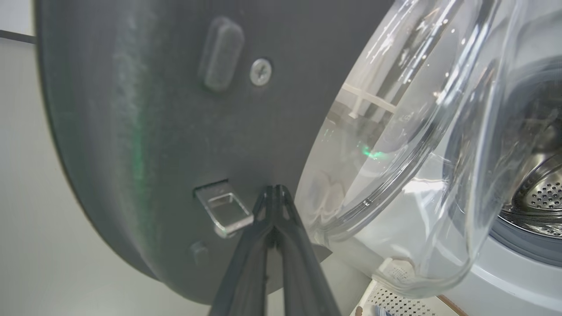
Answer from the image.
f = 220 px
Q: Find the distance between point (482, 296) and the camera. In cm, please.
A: ~40 centimeters.
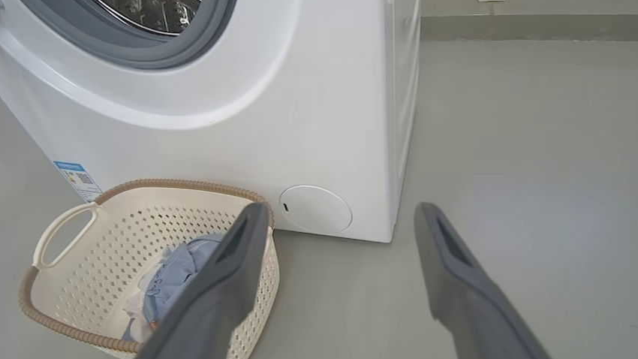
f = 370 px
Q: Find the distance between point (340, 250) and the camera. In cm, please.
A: ~56 centimeters.
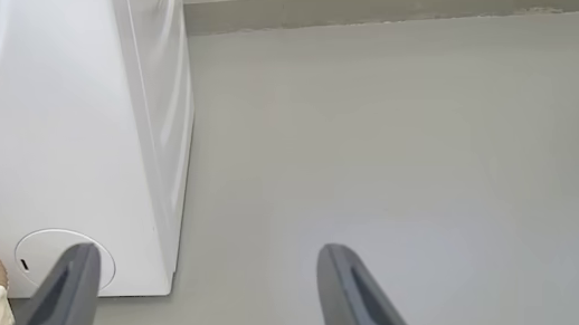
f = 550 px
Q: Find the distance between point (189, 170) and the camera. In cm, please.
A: ~78 centimeters.
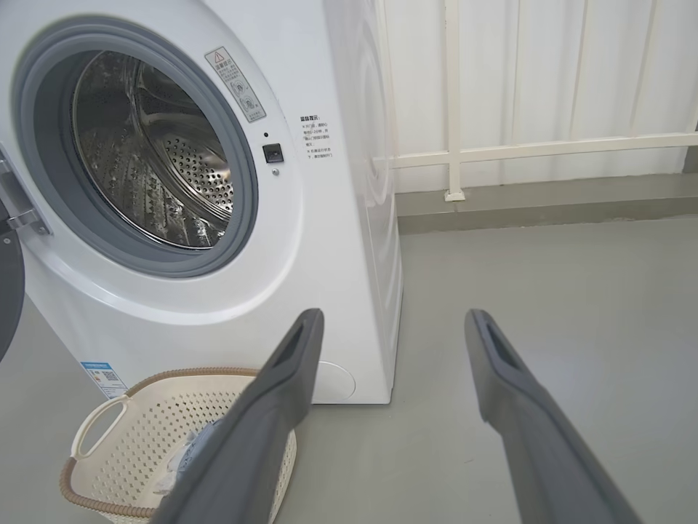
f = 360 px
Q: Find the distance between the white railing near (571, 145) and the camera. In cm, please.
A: ~106 centimeters.
